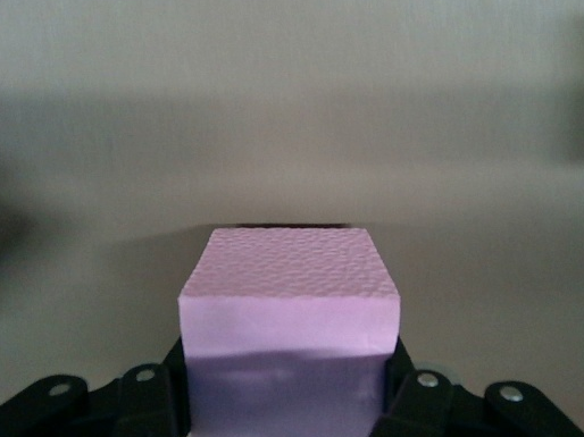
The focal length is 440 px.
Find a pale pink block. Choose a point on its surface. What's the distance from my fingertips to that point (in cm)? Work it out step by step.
Where the fingertips would meet: pixel (294, 349), depth ≈ 16.4 cm
Pale pink block: pixel (289, 311), depth ≈ 11.1 cm
Ahead = object depth - fingertip depth = 11.1 - 16.4 = -5.3 cm
Right of the fingertips ≈ 0.2 cm
Down from the fingertips ≈ -3.0 cm
Total distance = √(ahead² + right² + down²) = √((-5.3)² + 0.2² + (-3.0)²) = 6.1 cm
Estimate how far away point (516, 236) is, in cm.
19.0
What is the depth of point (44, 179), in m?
0.168
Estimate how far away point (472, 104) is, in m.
0.172
